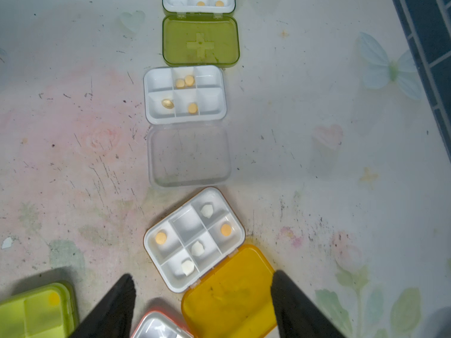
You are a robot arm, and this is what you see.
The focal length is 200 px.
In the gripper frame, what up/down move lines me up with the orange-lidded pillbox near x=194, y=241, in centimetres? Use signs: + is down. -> 7.4
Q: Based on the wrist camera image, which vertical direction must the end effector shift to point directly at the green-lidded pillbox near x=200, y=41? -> up
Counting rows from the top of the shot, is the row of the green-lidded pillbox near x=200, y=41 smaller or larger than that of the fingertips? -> Smaller.
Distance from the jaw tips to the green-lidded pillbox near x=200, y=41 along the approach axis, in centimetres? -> 25.2
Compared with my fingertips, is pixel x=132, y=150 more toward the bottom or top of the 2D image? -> Top.
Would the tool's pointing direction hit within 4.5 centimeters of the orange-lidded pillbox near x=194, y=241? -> No.
